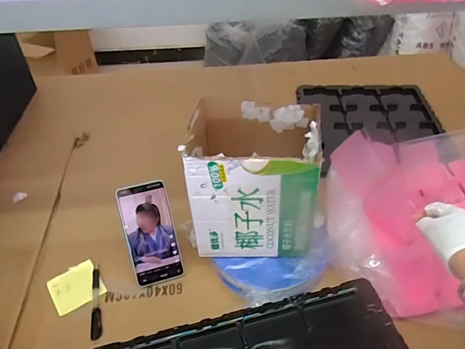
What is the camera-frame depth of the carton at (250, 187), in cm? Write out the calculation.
Edge pixels: (250, 101), (250, 257)
True size across the line of sight ≈ 24.4 cm
Size in the image = 257 - 101 = 156 px
Focal length ≈ 400 px
Depth = focal length * true size / size in the image = 400 * 24.4 / 156 = 62.6 cm
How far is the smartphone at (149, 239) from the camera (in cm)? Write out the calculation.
Edge pixels: (137, 184), (160, 283)
True size across the line of sight ≈ 16.4 cm
Size in the image = sqrt((160 - 137)^2 + (283 - 184)^2) = 102 px
Depth = focal length * true size / size in the image = 400 * 16.4 / 102 = 64.3 cm
